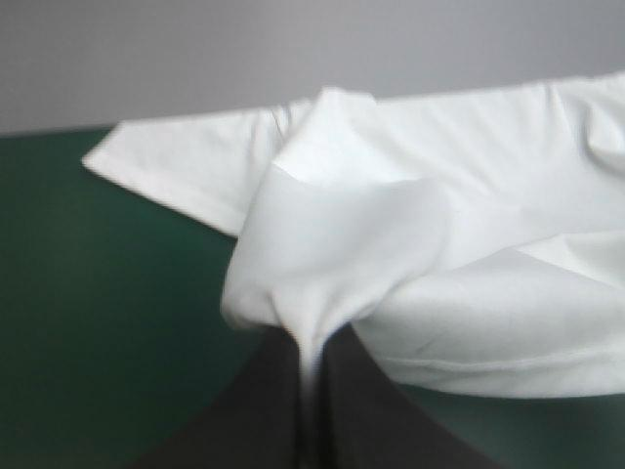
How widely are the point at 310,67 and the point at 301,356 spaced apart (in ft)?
1.459

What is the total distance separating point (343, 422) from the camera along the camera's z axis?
0.069m

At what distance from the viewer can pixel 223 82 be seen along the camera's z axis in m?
0.496

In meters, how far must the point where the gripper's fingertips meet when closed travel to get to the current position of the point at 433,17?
0.489

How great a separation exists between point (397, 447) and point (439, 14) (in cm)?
53.9

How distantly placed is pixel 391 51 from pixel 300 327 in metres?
0.457

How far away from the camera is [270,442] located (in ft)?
0.209

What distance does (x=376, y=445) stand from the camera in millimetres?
63

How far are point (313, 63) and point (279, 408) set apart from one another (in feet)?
1.533

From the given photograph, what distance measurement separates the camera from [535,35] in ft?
1.686

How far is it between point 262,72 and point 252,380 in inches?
17.91

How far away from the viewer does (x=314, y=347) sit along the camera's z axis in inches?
3.81

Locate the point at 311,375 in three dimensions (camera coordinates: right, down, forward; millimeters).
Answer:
(0, 33, 95)

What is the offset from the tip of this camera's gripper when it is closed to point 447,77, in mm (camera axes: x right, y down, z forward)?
(141, -168, 377)

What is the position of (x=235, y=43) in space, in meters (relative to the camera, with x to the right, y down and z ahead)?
(-0.077, -0.177, 0.515)

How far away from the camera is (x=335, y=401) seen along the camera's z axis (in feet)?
0.249

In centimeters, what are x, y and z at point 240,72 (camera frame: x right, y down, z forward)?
(-7.0, -14.3, 50.2)

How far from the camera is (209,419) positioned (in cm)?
7.0

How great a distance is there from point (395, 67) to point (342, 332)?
445 millimetres

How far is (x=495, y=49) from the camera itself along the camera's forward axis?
508 millimetres

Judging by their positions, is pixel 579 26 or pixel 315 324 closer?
pixel 315 324

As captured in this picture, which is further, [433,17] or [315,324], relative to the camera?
[433,17]
